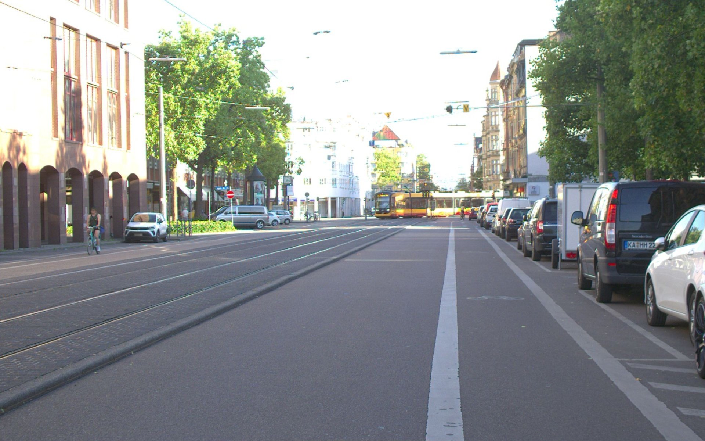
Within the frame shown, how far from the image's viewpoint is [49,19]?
180 feet

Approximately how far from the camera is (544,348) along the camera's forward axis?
43.2ft

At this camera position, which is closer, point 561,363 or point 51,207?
point 561,363

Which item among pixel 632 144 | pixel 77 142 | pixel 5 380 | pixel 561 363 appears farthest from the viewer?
pixel 77 142

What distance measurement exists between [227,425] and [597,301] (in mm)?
11346

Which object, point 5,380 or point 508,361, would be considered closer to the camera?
point 5,380

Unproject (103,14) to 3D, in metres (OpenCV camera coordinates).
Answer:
(-12.49, -10.14, 63.77)

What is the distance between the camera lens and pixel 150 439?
8199 millimetres

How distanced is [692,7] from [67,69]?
33.8 m

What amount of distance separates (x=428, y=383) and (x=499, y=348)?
8.78 feet

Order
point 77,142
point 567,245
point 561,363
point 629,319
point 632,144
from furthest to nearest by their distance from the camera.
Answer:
point 77,142 → point 632,144 → point 567,245 → point 629,319 → point 561,363

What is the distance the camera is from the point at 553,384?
34.5 ft

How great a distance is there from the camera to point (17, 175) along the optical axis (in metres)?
51.8

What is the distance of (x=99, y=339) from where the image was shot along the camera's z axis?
44.5ft

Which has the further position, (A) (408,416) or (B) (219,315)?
(B) (219,315)

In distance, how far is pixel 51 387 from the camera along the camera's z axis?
998 centimetres

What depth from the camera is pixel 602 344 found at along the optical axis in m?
13.4

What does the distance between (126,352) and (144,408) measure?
295cm

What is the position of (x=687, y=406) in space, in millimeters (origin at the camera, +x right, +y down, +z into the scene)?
(2526, 1416, 9430)

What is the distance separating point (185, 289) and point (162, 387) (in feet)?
36.1

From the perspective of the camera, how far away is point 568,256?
3032 cm

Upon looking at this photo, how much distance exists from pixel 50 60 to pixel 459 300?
39.5 m

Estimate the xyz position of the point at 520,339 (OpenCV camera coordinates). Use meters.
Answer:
(1.90, 1.37, 14.02)
